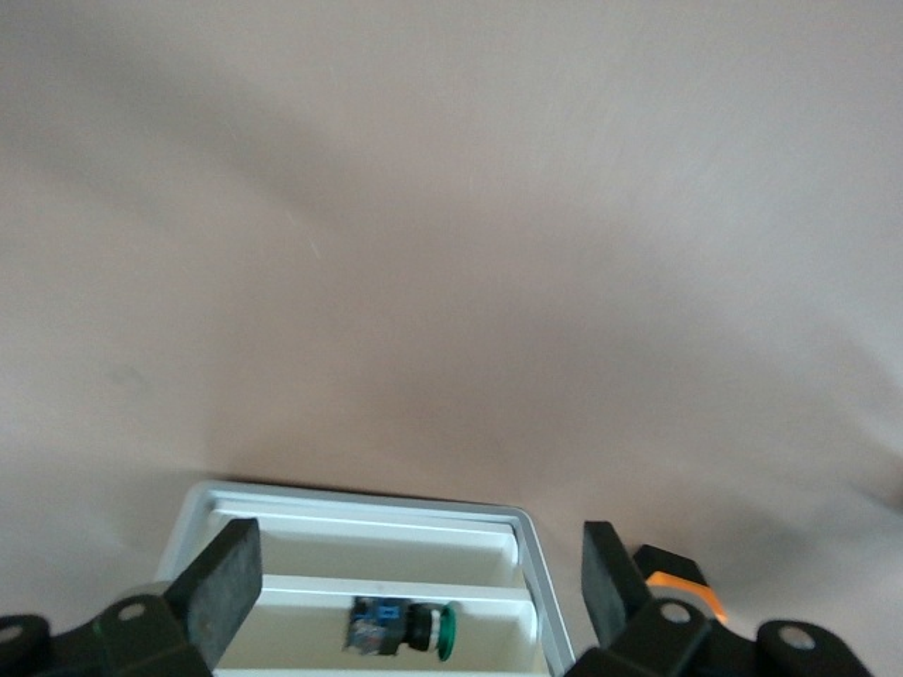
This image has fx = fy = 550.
Seen from the camera, the green-capped button located at (409, 628) lies at a depth of 391 millimeters.
Relative to where the gripper currently aims, the green-capped button located at (409, 628) lies 23 millimeters left and 162 millimeters down.
